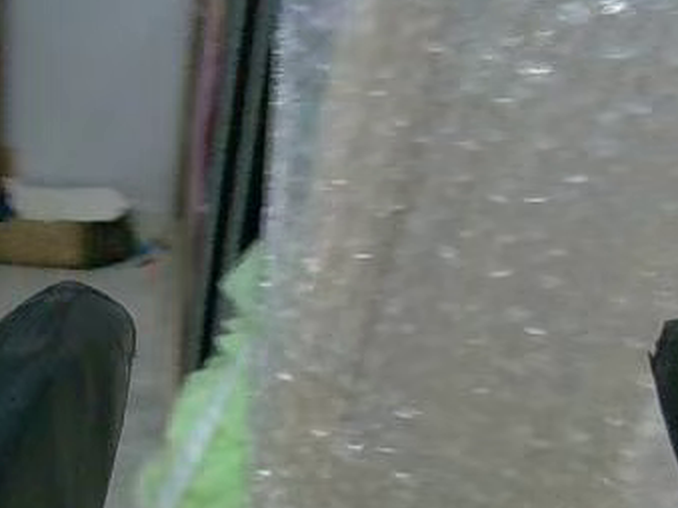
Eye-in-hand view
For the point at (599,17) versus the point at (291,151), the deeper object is the point at (291,151).
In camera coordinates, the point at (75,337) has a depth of 3.2 inches.
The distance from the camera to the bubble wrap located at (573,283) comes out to 6.8 inches.
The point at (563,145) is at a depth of 6.4 inches.
